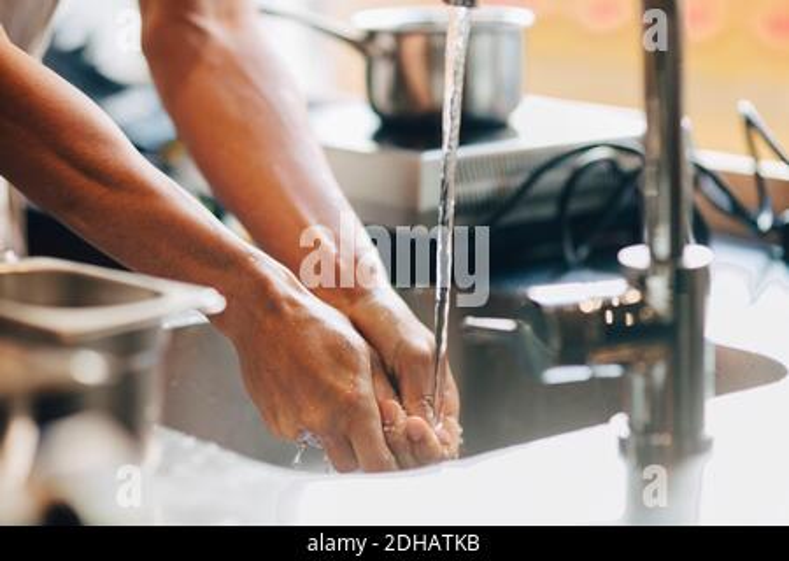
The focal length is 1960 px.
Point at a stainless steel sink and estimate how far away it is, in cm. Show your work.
Location: (476, 370)
Endpoints: (165, 397), (781, 376)
Size in pixels = √((781 - 165)² + (397 - 376)²) = 616 px
Physical size ≈ 48.0 cm
Depth = focal length · physical size / size in pixels = 1960 · 48.0 / 616 = 152.7 cm
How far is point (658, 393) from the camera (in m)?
1.153
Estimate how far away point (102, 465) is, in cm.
97.5
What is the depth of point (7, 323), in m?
0.917
